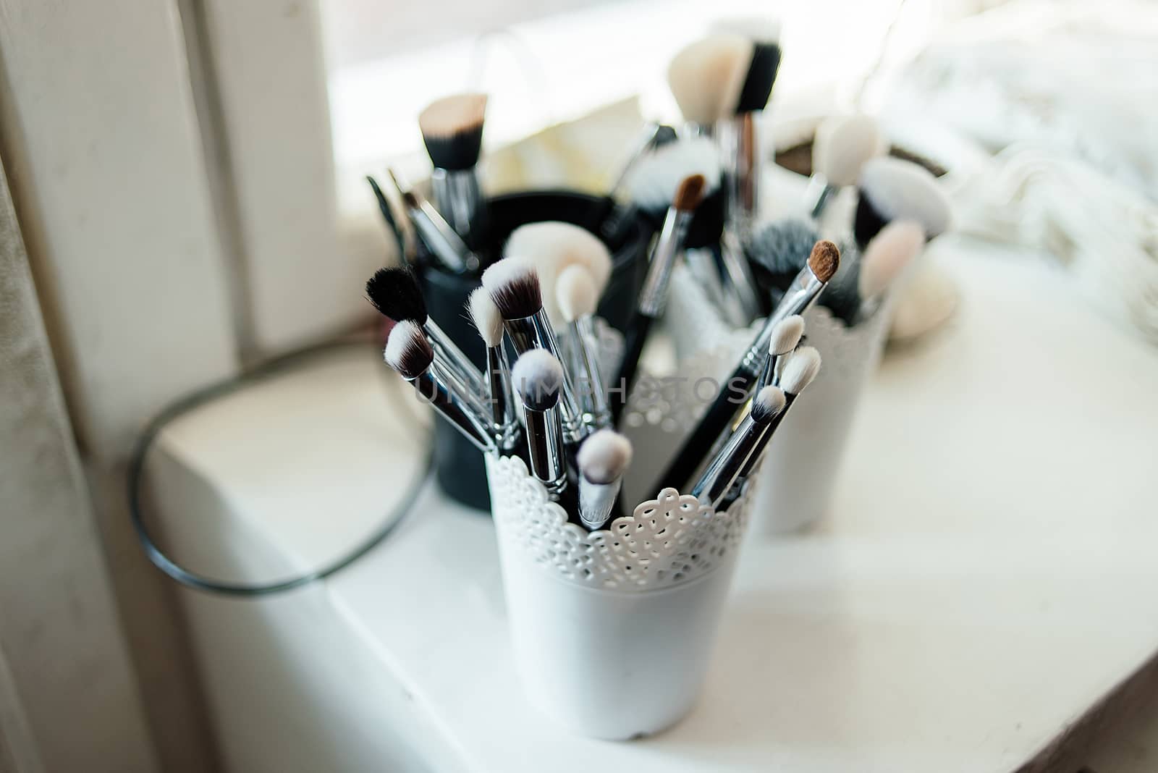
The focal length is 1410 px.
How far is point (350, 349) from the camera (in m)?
0.860
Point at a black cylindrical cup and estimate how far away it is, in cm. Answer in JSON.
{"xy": [463, 332], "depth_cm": 66.3}
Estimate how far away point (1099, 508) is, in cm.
74.3
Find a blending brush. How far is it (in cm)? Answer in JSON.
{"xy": [656, 284], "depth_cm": 62.1}
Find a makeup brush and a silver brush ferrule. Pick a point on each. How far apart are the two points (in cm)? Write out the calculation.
Makeup brush: pixel (750, 366), depth ≈ 58.3 cm
Silver brush ferrule: pixel (548, 341), depth ≈ 53.8 cm
Difference across the image ≈ 8.3 cm
Depth difference = 58.3 - 53.8 = 4.5 cm
Total distance = sqrt(difference across the image^2 + depth difference^2) = sqrt(8.3^2 + 4.5^2) = 9.4 cm
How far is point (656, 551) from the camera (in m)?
0.555
